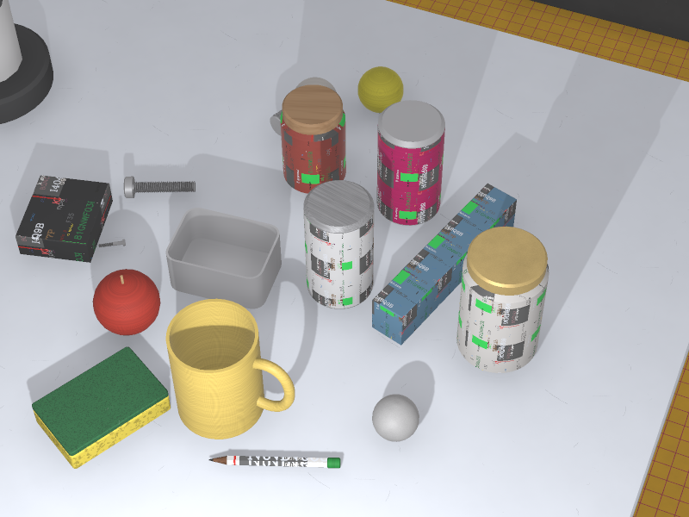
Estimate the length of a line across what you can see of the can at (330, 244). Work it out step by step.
True span: about 6.4 cm
Edges: (305, 244), (373, 244)
Span in the image = 373 - 305 = 68 px
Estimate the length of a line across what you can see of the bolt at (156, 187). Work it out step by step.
True span: about 7.3 cm
Edges: (124, 187), (195, 187)
Span in the image = 195 - 124 = 71 px
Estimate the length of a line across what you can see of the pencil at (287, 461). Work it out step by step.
True span: about 11.7 cm
Edges: (209, 460), (339, 463)
Span in the image = sqrt((339 - 209)^2 + (463 - 460)^2) = 130 px
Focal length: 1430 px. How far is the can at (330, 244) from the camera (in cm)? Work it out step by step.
Depth = focal length * true span / span in the image = 1430 * 6.4 / 68 = 134.6 cm
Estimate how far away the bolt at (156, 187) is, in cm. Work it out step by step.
Depth = focal length * true span / span in the image = 1430 * 7.3 / 71 = 147.0 cm
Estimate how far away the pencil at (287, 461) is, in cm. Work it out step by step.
Depth = focal length * true span / span in the image = 1430 * 11.7 / 130 = 128.7 cm
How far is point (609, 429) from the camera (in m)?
1.316
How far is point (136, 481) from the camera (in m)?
1.285
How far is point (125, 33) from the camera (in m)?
1.671
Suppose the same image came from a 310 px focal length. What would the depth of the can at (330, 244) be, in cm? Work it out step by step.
Depth = focal length * true span / span in the image = 310 * 6.4 / 68 = 29.2 cm
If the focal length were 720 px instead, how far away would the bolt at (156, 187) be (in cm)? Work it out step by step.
Depth = focal length * true span / span in the image = 720 * 7.3 / 71 = 74.0 cm
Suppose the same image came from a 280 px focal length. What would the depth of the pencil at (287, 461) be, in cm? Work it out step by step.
Depth = focal length * true span / span in the image = 280 * 11.7 / 130 = 25.2 cm
